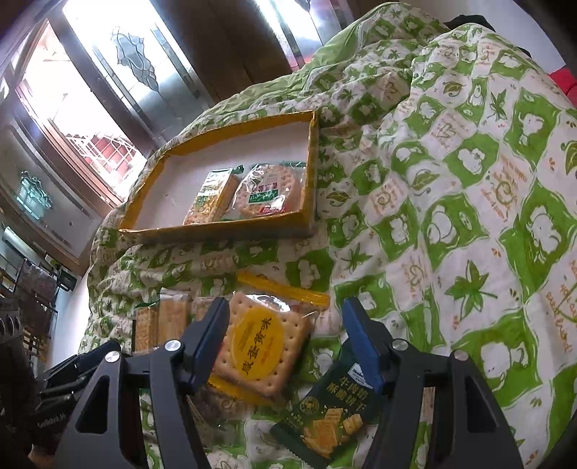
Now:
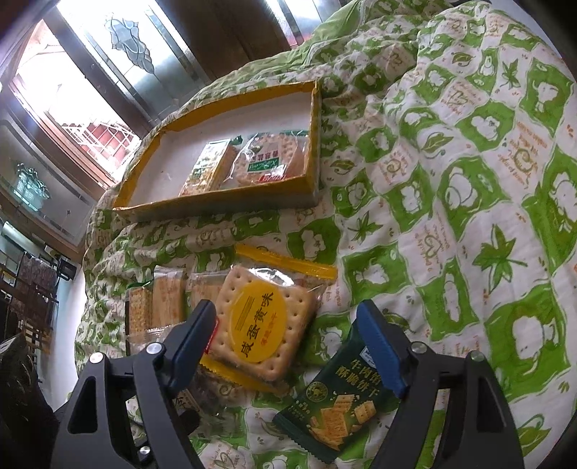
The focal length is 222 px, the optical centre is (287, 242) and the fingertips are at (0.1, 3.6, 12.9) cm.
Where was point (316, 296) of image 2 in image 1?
[310, 320]
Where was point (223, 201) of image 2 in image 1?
[226, 230]
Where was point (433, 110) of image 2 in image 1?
[423, 144]
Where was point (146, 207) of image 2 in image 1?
[153, 232]
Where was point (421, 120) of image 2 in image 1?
[410, 156]
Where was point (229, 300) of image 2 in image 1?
[231, 323]
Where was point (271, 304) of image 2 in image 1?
[270, 327]
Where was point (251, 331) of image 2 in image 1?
[252, 352]
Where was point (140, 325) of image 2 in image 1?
[145, 342]
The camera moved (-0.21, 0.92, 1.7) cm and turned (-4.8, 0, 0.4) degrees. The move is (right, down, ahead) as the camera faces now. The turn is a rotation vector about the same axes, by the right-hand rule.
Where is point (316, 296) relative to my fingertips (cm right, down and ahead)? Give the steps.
Same point in image 1: (310, 320)
Lens distortion: small
Corrected for the turn = (310, 320) rotated by (4.8, 0, -0.4) degrees = (310, 300)
Parallax in x = 310 - 316 = -6 px, too small to triangulate
Estimated depth ≈ 15.0 cm
Right of the camera = (x - centre x) × depth / focal length = (316 - 287) × 15.0 / 222 = 2.0 cm
Down from the camera = (y - centre y) × depth / focal length = (296 - 242) × 15.0 / 222 = 3.6 cm
Offset = (right, down, depth) - fingertips = (2.0, 3.6, 15.0) - (0.1, 3.6, 12.9) = (1.9, 0.0, 2.1) cm
Between the fingers? no
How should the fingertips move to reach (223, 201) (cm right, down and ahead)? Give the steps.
Same point in image 1: (226, 230)
Lens distortion: too large to triangulate
Estimated depth ≈ 19.3 cm
Right of the camera ≈ -5.8 cm
Down from the camera ≈ -3.7 cm
Offset = (right, down, depth) - fingertips = (-5.8, -3.7, 19.3) - (0.1, 3.6, 12.9) = (-5.9, -7.3, 6.4) cm
Between the fingers? no
